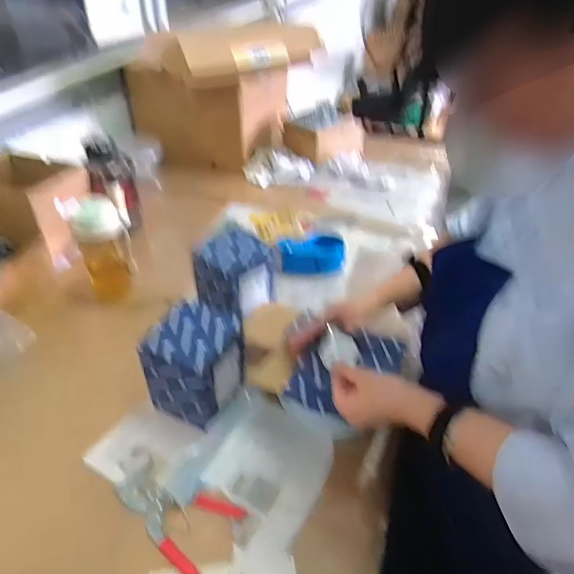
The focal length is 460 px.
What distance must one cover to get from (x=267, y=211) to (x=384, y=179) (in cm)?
34.2

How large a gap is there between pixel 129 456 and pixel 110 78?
1.00m

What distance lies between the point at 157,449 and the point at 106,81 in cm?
100.0

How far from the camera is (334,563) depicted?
526 mm

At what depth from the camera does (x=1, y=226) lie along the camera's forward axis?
878 millimetres

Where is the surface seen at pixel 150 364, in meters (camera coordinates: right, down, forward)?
(-0.183, 0.104, 0.619)

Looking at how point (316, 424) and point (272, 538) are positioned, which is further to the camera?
point (316, 424)

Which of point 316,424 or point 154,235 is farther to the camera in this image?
point 154,235

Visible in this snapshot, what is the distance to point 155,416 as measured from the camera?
68.0 centimetres

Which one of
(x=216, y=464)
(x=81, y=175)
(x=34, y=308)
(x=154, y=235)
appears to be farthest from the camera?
(x=154, y=235)

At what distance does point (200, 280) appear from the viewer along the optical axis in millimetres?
797

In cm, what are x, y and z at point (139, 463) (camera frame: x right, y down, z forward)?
(-19.7, 23.7, 61.9)

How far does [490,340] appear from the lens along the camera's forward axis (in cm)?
47.0

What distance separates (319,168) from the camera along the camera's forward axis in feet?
4.32

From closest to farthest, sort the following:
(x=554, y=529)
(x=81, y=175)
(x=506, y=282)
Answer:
(x=554, y=529) < (x=506, y=282) < (x=81, y=175)

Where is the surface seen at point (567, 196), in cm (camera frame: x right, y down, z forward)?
(26.9, -8.6, 44.2)

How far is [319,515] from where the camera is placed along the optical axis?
1.866 ft

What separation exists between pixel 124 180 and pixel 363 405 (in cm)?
72.1

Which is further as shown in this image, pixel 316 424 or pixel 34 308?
pixel 34 308

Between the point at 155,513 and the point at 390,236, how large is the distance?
72.8 centimetres

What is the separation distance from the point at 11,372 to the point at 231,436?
0.37 m

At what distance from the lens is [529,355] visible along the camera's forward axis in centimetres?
42.4

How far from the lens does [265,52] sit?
1.07 meters
